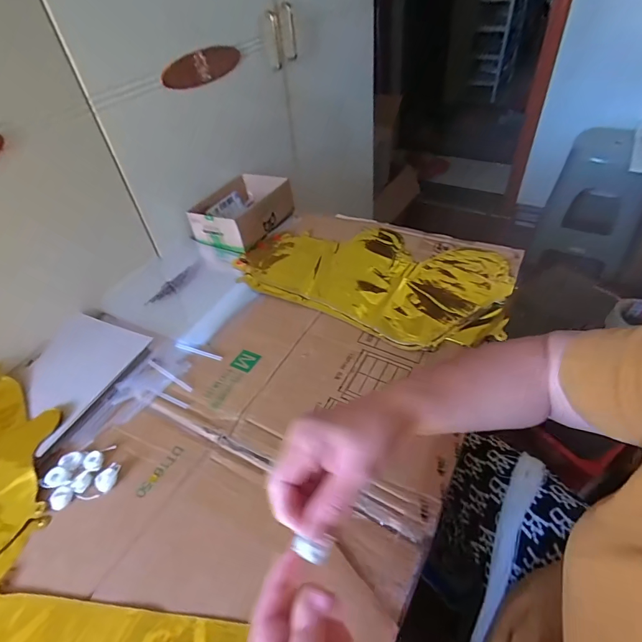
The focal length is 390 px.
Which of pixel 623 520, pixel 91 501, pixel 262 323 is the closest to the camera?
pixel 623 520

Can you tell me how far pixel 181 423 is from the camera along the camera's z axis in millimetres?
482

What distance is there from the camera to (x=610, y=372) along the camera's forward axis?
0.327m

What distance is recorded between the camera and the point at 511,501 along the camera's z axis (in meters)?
0.581

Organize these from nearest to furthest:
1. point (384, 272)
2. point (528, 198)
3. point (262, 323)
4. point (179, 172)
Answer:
point (262, 323) < point (384, 272) < point (179, 172) < point (528, 198)

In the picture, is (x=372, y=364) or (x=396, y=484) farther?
(x=372, y=364)

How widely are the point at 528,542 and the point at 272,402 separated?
1.323 ft

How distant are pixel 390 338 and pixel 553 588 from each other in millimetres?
317

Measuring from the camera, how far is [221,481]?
424mm

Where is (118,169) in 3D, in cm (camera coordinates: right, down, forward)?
(-33.0, -24.7, 63.3)

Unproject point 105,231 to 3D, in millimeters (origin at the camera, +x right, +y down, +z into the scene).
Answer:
(-375, -156, 676)

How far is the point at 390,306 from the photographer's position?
1.936ft

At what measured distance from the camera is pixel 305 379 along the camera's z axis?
50.9cm

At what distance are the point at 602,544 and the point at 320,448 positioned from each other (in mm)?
191

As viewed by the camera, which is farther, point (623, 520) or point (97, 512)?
point (97, 512)

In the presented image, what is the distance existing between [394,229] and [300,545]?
0.625 meters

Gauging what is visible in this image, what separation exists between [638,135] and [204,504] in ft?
8.385

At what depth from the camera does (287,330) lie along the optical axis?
579 millimetres

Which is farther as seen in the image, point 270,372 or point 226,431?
point 270,372

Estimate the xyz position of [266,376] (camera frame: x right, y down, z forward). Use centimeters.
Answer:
(-7.3, 7.4, 52.0)

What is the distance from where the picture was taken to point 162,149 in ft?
3.398

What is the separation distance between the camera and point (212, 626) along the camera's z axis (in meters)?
0.332

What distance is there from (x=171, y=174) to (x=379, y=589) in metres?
1.114
